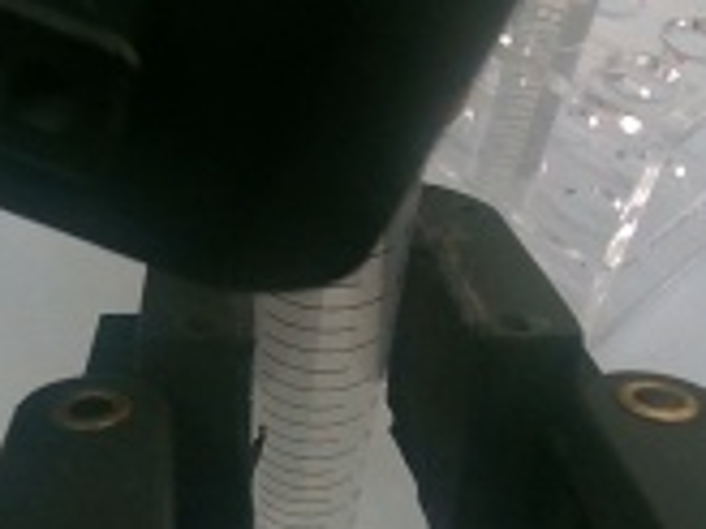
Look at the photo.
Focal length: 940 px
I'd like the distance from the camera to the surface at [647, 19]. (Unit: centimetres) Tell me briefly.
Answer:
The depth at the surface at [647, 19] is 22.6 cm.
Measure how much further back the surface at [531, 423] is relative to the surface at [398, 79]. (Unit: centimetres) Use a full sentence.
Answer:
The distance from the camera to the surface at [531, 423] minus the distance to the surface at [398, 79] comes out to 4.9 cm.
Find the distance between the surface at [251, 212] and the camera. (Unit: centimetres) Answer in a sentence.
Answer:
The z-distance from the camera to the surface at [251, 212] is 4.5 cm.
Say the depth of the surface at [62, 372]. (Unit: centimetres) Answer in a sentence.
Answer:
From the lens, the surface at [62, 372] is about 21.9 cm away.
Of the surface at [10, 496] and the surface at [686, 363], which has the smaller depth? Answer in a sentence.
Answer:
Checking the surface at [10, 496] against the surface at [686, 363], the one with less depth is the surface at [10, 496].
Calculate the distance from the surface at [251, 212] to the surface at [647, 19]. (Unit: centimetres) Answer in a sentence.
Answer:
The distance separating the surface at [251, 212] and the surface at [647, 19] is roughly 20.3 cm.
